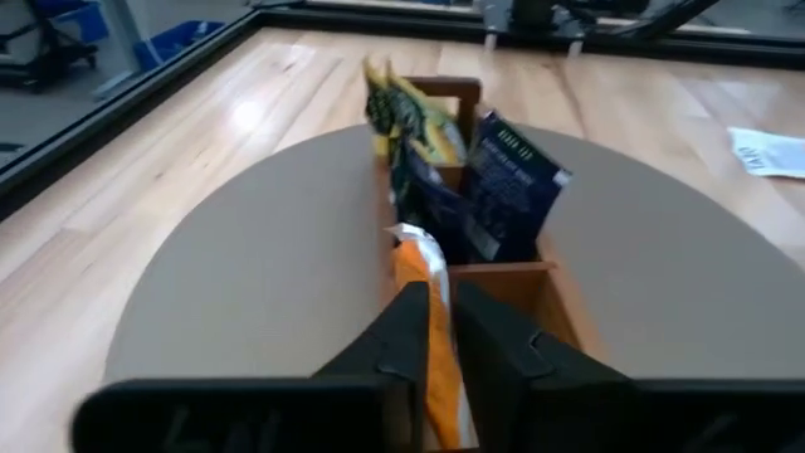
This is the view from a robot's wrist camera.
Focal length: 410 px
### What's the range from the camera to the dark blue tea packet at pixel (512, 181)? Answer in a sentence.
The camera depth at the dark blue tea packet at pixel (512, 181) is 0.178 metres.

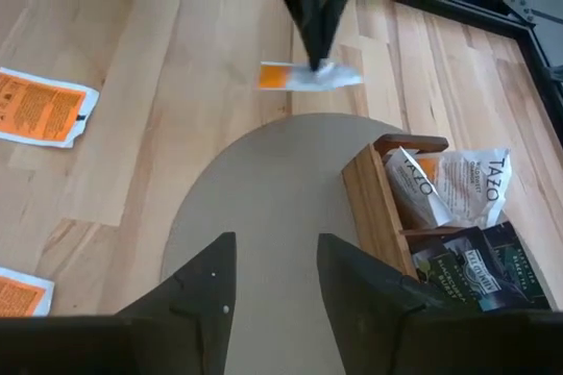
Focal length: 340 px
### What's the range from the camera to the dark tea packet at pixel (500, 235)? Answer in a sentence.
The camera depth at the dark tea packet at pixel (500, 235) is 0.249 metres.

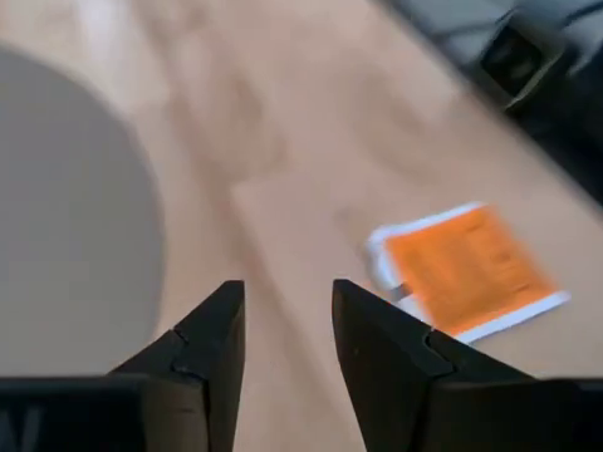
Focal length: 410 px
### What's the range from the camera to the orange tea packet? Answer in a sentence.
The camera depth at the orange tea packet is 0.211 metres.

